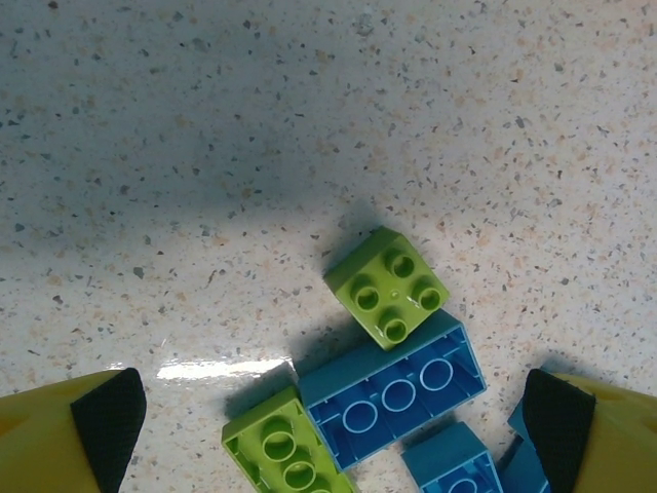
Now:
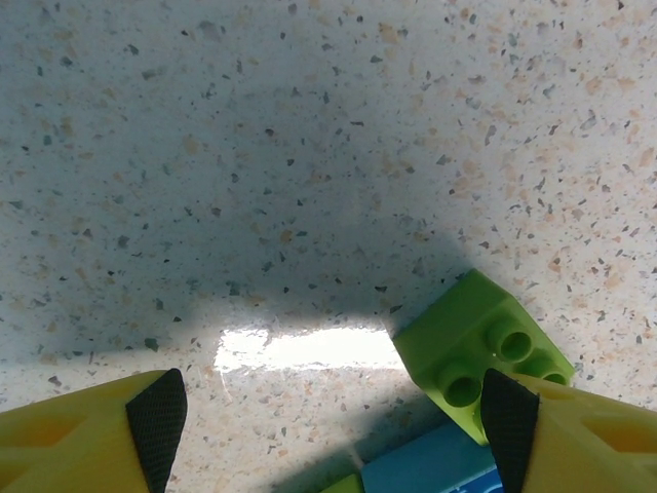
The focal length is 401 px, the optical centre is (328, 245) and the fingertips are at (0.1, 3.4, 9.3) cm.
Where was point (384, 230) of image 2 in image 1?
[317, 193]
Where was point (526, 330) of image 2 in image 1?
[412, 258]
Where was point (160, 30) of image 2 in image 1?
[165, 41]
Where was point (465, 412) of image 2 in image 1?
[369, 314]
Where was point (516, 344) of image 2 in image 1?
[404, 265]
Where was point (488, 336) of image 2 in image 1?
[386, 262]
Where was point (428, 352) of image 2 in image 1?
[346, 278]
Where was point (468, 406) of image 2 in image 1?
[371, 309]
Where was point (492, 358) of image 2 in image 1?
[388, 276]
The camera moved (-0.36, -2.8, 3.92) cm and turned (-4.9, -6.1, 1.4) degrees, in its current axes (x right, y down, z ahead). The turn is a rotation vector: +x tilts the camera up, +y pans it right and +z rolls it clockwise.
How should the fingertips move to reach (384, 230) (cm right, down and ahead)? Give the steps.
Match in image 1: (317, 193)
Lens distortion: small
Corrected for the turn = (317, 193) rotated by (4.9, 6.1, -1.4) degrees = (358, 157)
Disparity in y = 157 - 230 = -73 px
Pixels from centre = 157 - 245 = -88 px
Depth = (focal length * move down - pixels from centre * move ahead) / disparity = (401 * (-2.8) - (-88) * 3.92) / (-73) = (-1122.8 - (-344.96)) / (-73) = -777.84 / (-73) = 10.7 cm
Right of the camera = (x - centre x) * depth / focal length = (384 - 328) * 10.7 / 401 = 1.5 cm
Down from the camera = (y - centre y) * depth / focal length = (230 - 245) * 10.7 / 401 = -0.4 cm
From the fingertips = (right, down, depth) - fingertips = (1.5, -0.4, 10.7) - (0.1, 3.4, 9.3) = (1.4, -3.8, 1.4) cm
Would the fingertips close on that exact spot? no
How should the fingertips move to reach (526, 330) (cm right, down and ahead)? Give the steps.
Match in image 1: (412, 258)
Lens distortion: small
Corrected for the turn = (412, 258) rotated by (4.9, 6.1, -1.4) degrees = (458, 221)
Disparity in y = 221 - 330 = -109 px
Pixels from centre = 221 - 245 = -24 px
Depth = (focal length * move down - pixels from centre * move ahead) / disparity = (401 * (-2.8) - (-24) * 3.92) / (-109) = (-1122.8 - (-94.08)) / (-109) = -1028.72 / (-109) = 9.4 cm
Right of the camera = (x - centre x) * depth / focal length = (526 - 328) * 9.4 / 401 = 4.6 cm
Down from the camera = (y - centre y) * depth / focal length = (330 - 245) * 9.4 / 401 = 2.0 cm
From the fingertips = (right, down, depth) - fingertips = (4.6, 2.0, 9.4) - (0.1, 3.4, 9.3) = (4.5, -1.4, 0.1) cm
Would the fingertips close on that exact spot? maybe
